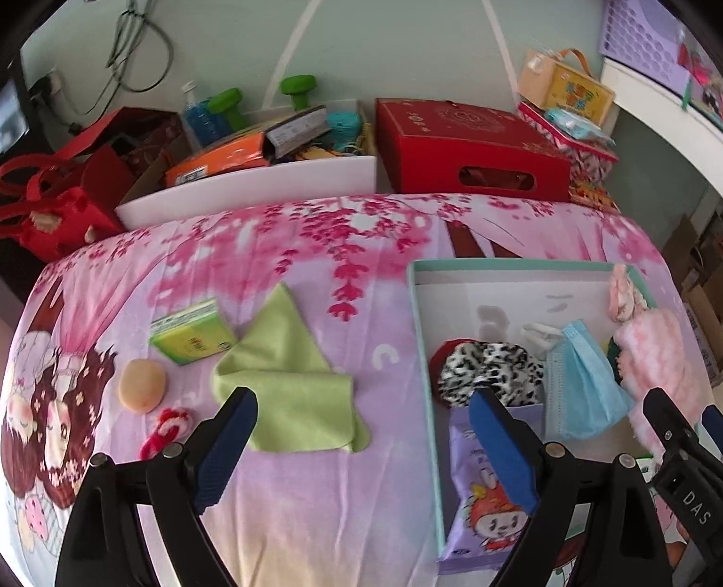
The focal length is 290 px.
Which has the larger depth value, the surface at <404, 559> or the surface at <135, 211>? the surface at <135, 211>
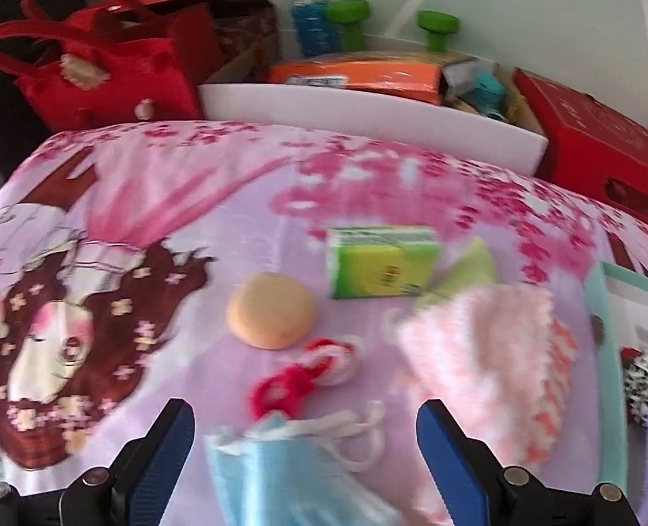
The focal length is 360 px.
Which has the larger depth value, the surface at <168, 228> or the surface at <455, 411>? the surface at <168, 228>
